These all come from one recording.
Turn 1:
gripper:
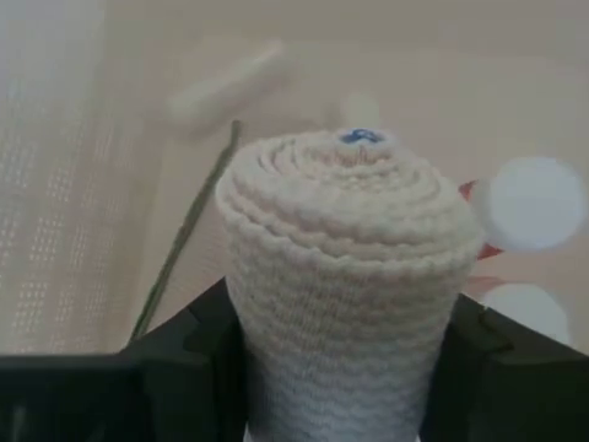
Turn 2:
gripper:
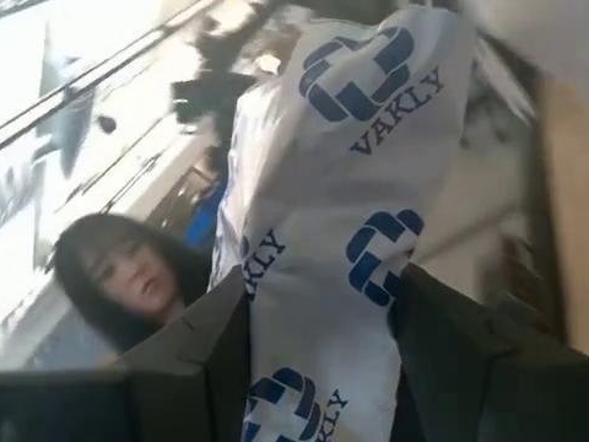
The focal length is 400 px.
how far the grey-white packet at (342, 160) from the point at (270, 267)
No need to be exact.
29 mm
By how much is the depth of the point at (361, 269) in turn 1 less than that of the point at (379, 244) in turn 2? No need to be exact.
34 mm
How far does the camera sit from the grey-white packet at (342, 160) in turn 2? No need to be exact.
90 mm
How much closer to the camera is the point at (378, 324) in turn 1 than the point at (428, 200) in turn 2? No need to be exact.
31 mm
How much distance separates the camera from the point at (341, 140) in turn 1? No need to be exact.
76 mm
